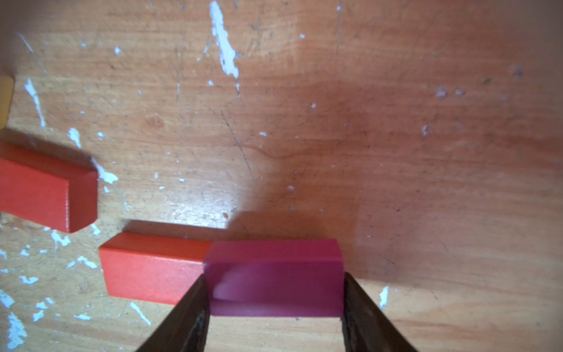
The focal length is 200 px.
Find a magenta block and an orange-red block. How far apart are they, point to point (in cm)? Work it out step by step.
Magenta block: pixel (264, 277), depth ~ 8.5 cm
Orange-red block: pixel (47, 188), depth ~ 9.3 cm
Gap across the image ~ 10.9 cm
Depth gap = 9.3 - 8.5 = 0.8 cm
Total distance = sqrt(gap across the image**2 + depth gap**2) = sqrt(10.9**2 + 0.8**2) = 10.9 cm
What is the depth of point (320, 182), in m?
0.094
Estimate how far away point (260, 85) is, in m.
0.087
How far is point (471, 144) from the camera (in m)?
0.083
